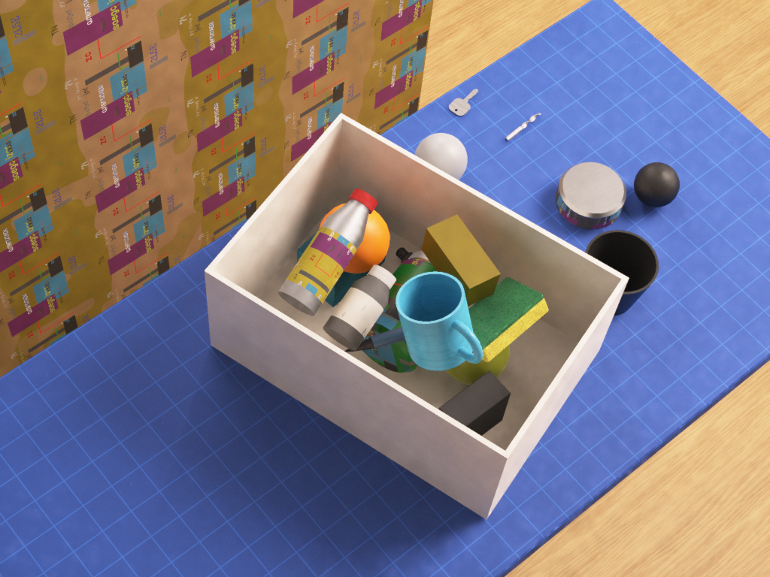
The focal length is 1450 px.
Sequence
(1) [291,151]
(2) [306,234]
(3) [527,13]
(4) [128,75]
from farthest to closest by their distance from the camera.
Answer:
(3) [527,13] > (1) [291,151] > (4) [128,75] > (2) [306,234]

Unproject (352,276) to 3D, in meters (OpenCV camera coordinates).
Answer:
(-0.039, -0.014, 1.709)

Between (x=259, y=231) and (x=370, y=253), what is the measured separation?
0.413 feet

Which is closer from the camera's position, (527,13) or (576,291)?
(576,291)

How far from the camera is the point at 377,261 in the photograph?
1.64 meters

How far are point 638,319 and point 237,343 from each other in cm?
48.5

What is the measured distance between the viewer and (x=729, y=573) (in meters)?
2.47

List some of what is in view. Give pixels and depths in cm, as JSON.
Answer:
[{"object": "bottle", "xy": [328, 254], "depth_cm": 155.9}, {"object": "key", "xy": [462, 104], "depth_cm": 189.2}]

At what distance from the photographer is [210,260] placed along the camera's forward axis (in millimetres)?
1753

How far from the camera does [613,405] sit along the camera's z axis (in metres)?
1.69

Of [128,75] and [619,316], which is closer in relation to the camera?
[619,316]

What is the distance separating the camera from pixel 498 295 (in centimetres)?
161.6

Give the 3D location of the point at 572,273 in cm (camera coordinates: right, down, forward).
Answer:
(21.1, -1.7, 162.4)

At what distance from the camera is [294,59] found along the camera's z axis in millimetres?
2252

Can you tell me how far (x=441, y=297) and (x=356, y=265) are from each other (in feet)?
0.38

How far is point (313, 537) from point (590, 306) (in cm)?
40.8

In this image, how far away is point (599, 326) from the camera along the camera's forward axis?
1.58 metres

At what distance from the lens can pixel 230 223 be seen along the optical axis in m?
2.50
